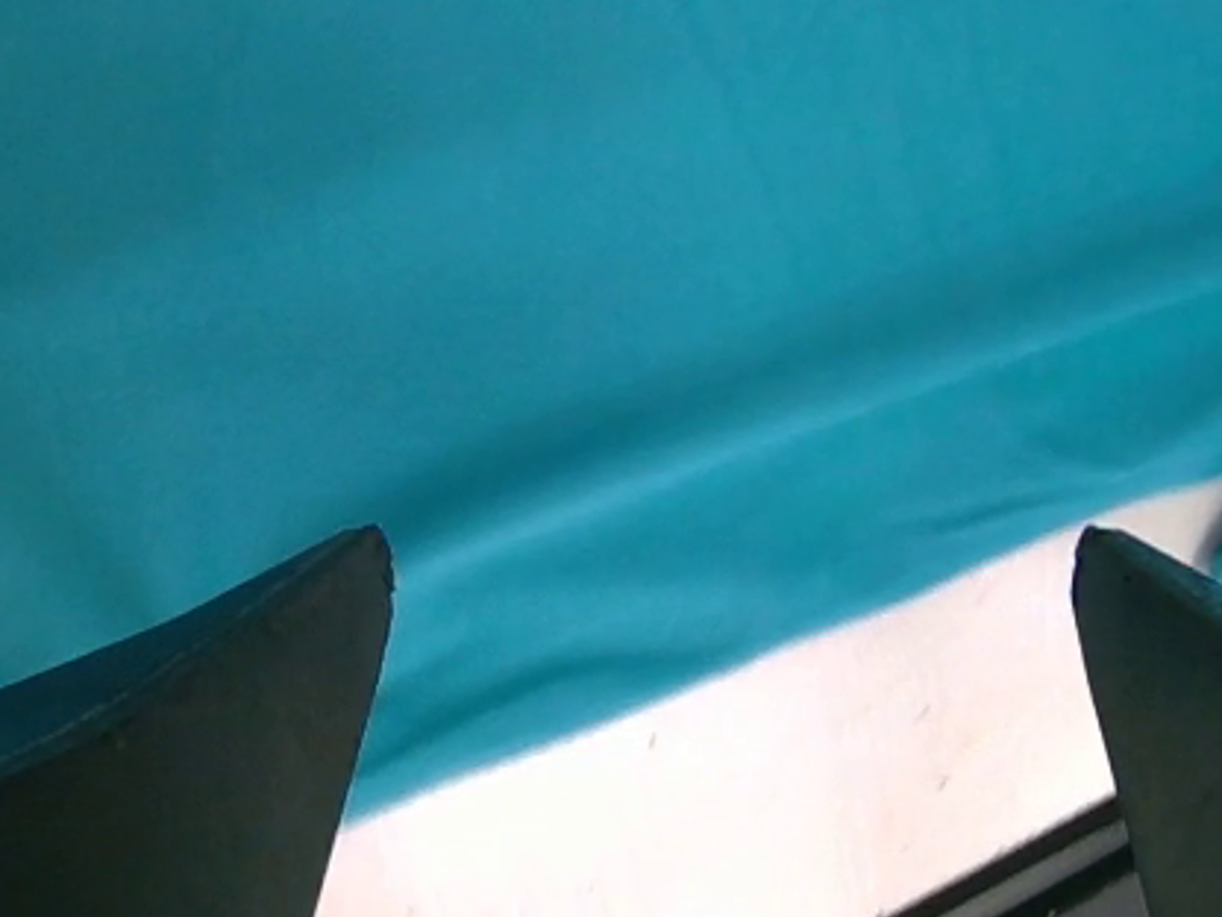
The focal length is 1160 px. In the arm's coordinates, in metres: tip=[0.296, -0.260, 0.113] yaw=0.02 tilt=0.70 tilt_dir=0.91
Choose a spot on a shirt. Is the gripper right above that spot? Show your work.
Shirt: pixel (680, 110)
Going straight down, the gripper lands at: (502, 348)
Offset right in the picture ≈ 0.040 m
Offset up in the picture ≈ 0.045 m
Picture right, in the arm's axes = (cos(yaw), sin(yaw)) = (cos(0.02), sin(0.02)) = (1.000, 0.020)
Picture up, in the arm's axes = (-sin(yaw), cos(yaw)) = (-0.020, 1.000)
Move = offset right × picture right + offset up × picture up = 0.040 × (1.000, 0.020) + 0.045 × (-0.020, 1.000) = (0.039, 0.046) m
Goal = tip + move = (0.296, -0.260) + (0.039, 0.046) = (0.335, -0.214) m
Length of the move = √(0.039² + 0.046²) = 0.060 m
Lined up (within 0.02 m)? 0.060 ≥ 0.02, so no
